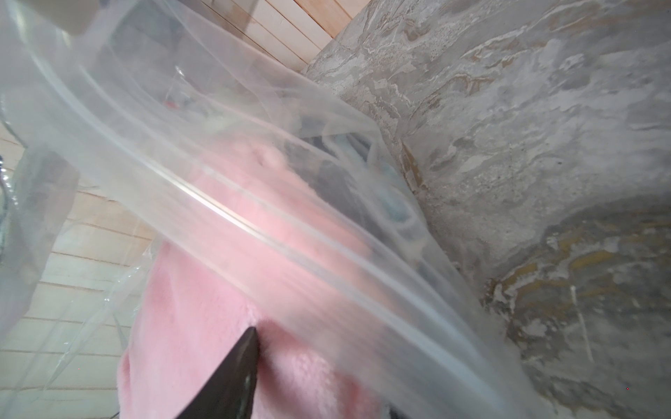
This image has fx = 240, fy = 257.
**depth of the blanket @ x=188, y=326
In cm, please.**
Roughly 12.1cm.

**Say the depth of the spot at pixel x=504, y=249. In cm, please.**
Roughly 12.3cm.

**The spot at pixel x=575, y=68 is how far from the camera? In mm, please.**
Roughly 122mm.

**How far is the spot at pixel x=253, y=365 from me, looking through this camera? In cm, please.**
Roughly 8.5cm.

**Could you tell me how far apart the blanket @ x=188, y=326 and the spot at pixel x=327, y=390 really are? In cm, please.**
Roughly 8.5cm.

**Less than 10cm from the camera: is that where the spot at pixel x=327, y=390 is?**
Yes.

